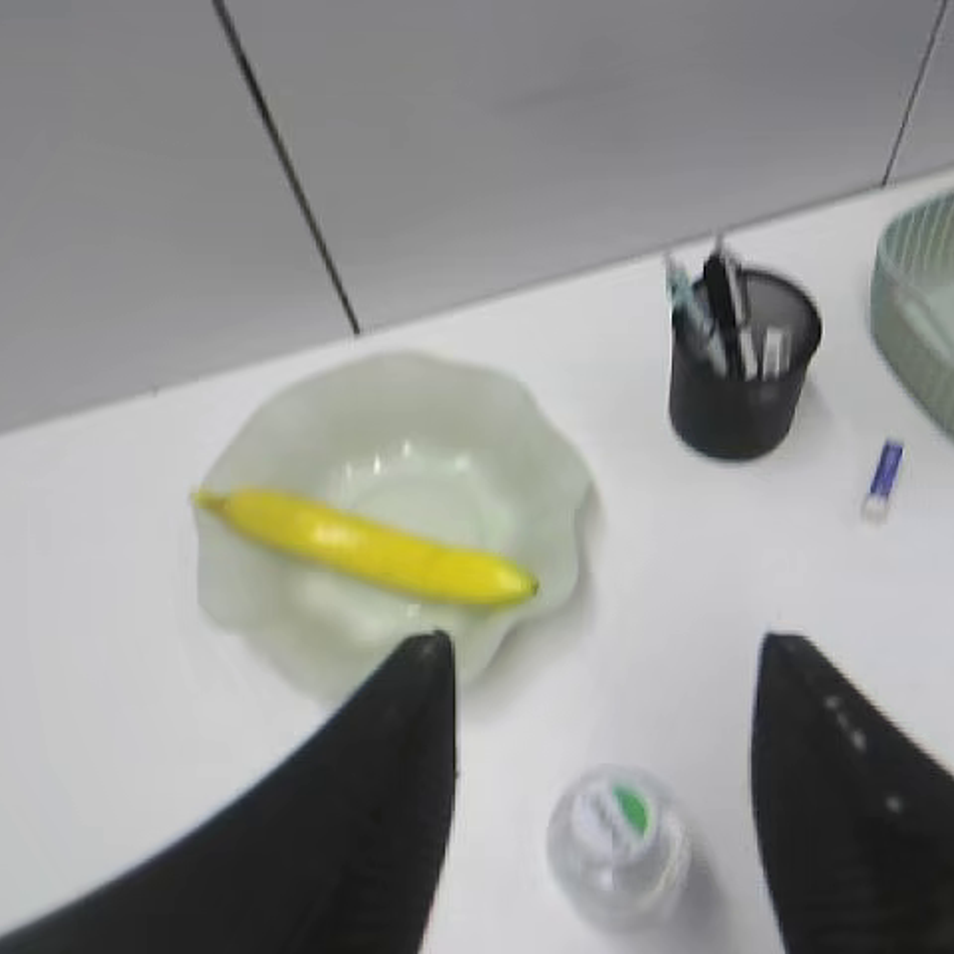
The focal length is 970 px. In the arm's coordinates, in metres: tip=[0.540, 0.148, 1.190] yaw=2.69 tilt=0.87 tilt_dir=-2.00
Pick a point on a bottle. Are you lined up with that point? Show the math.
Bottle: at (617, 829)
Spot straight below the gripper: (605, 892)
Gap right in the picture ≈ 0.004 m
Gap up in the picture ≈ 0.016 m
Picture right, in the arm's axes = (cos(yaw), sin(yaw)) = (cos(2.69), sin(2.69)) = (-0.900, 0.436)
Picture up, in the arm's axes = (-sin(yaw), cos(yaw)) = (-0.436, -0.900)
Move = gap right * picture right + gap up * picture up = 0.004 * (-0.900, 0.436) + 0.016 * (-0.436, -0.900) = (-0.011, -0.013) m
New position = tip + move = (0.540, 0.148) + (-0.011, -0.013) = (0.529, 0.135) m
Length of the move = sqrt((-0.011)^2 + (-0.013)^2) = 0.017 m
Lined up (within 0.02 m)? 0.017 < 0.02, so yes
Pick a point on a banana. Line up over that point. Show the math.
Banana: at (370, 551)
Spot straight below the gripper: (605, 892)
Gap right in the picture ≈ -0.131 m
Gap up in the picture ≈ 0.176 m
Picture right, in the arm's axes = (cos(yaw), sin(yaw)) = (cos(2.69), sin(2.69)) = (-0.900, 0.436)
Picture up, in the arm's axes = (-sin(yaw), cos(yaw)) = (-0.436, -0.900)
Move = gap right * picture right + gap up * picture up = -0.131 * (-0.900, 0.436) + 0.176 * (-0.436, -0.900) = (0.041, -0.216) m
New position = tip + move = (0.540, 0.148) + (0.041, -0.216) = (0.581, -0.068) m
Length of the move = sqrt(0.041^2 + (-0.216)^2) = 0.220 m
Already lined up (within 0.02 m)? 0.220 >= 0.02, so no
